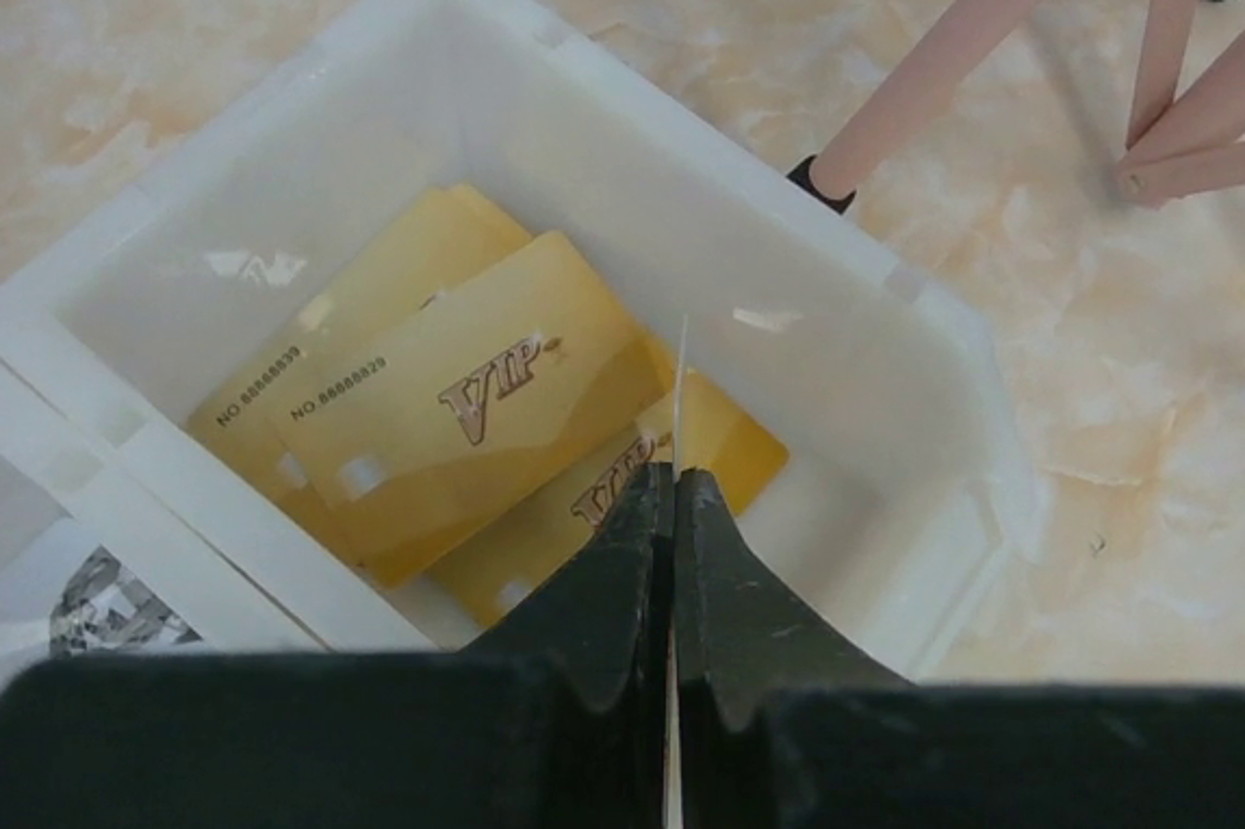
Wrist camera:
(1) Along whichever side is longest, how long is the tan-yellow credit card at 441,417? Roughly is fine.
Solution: 84 mm.
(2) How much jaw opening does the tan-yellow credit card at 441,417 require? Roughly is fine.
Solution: 52 mm.
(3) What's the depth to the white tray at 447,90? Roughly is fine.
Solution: 219 mm.
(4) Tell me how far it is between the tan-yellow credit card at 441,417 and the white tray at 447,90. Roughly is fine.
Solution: 77 mm.
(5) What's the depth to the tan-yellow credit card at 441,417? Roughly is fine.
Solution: 223 mm.
